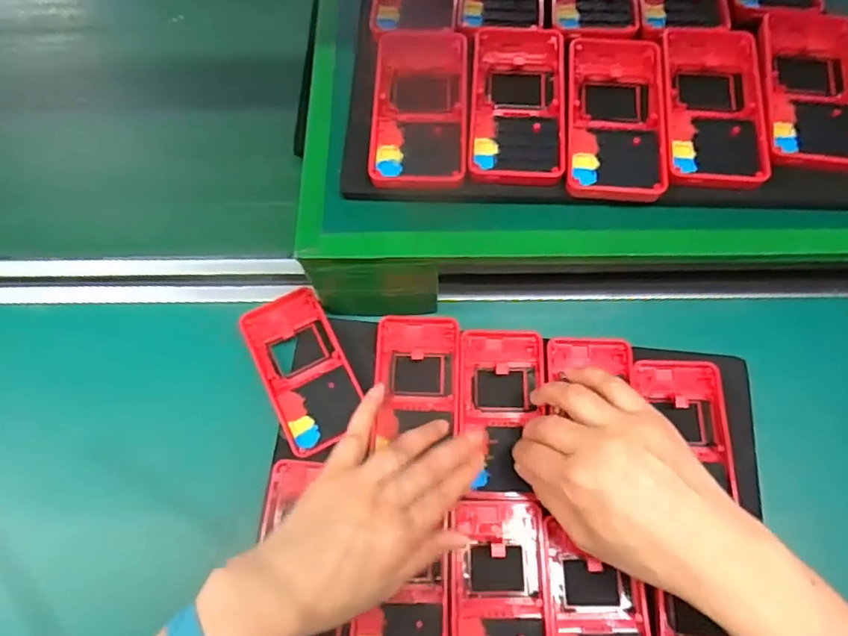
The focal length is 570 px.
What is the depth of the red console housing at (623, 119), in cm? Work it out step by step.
Endpoints: (619, 38), (617, 201)
True size ≈ 10.9 cm
Size in pixels = √((619 − 617)² + (201 − 38)²) = 163 px
Depth = focal length × true size / size in pixels = 570 × 10.9 / 163 = 38.1 cm
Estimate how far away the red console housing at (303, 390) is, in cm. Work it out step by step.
Endpoints: (267, 302), (333, 445)
True size ≈ 11.9 cm
Size in pixels = √((333 − 267)² + (445 − 302)²) = 157 px
Depth = focal length × true size / size in pixels = 570 × 11.9 / 157 = 43.2 cm
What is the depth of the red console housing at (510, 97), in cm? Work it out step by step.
Endpoints: (517, 28), (516, 184)
True size ≈ 10.5 cm
Size in pixels = √((517 − 516)² + (184 − 28)²) = 156 px
Depth = focal length × true size / size in pixels = 570 × 10.5 / 156 = 38.4 cm
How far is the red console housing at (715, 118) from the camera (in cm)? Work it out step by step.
Endpoints: (710, 28), (721, 187)
True size ≈ 10.7 cm
Size in pixels = √((721 − 710)² + (187 − 28)²) = 159 px
Depth = focal length × true size / size in pixels = 570 × 10.7 / 159 = 38.4 cm
